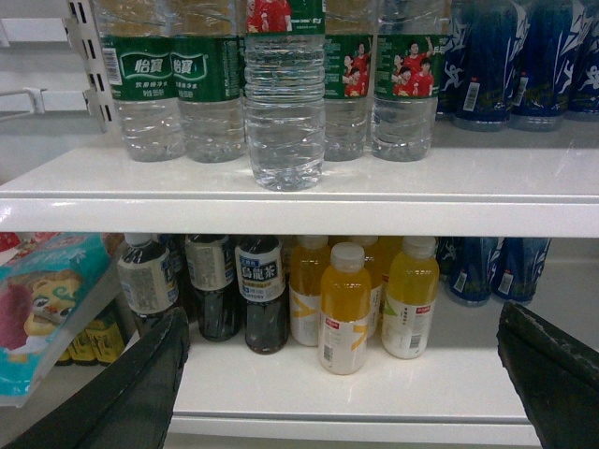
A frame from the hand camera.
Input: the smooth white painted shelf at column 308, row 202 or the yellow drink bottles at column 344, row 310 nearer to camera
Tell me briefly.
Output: Looks like the smooth white painted shelf.
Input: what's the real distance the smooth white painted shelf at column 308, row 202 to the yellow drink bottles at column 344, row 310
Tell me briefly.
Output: Somewhere around 19.5 centimetres.
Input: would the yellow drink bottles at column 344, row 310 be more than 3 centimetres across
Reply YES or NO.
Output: YES.
